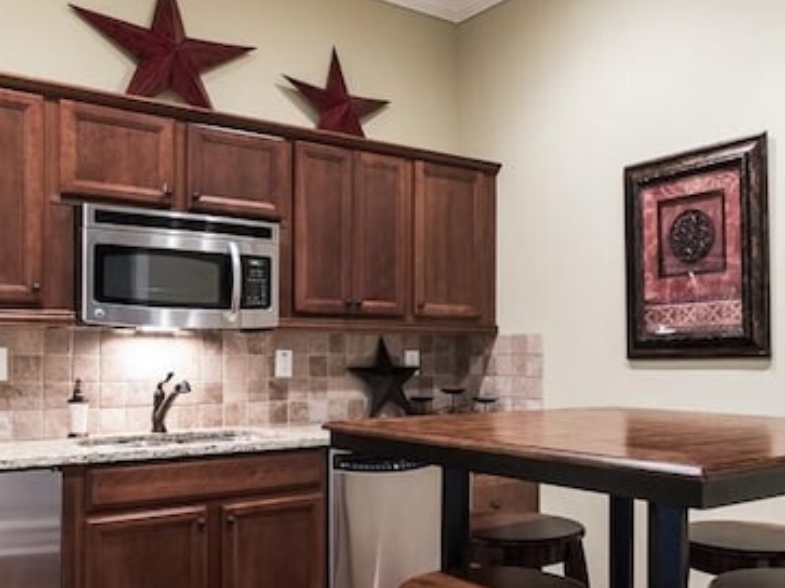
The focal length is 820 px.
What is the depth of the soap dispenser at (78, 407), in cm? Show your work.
Edges: (78, 378), (78, 437)
Real span: about 22.7 cm
Span in pixels = 437 - 378 = 59 px
Distance from the camera = focal length * real span / span in pixels = 820 * 22.7 / 59 = 315.5 cm
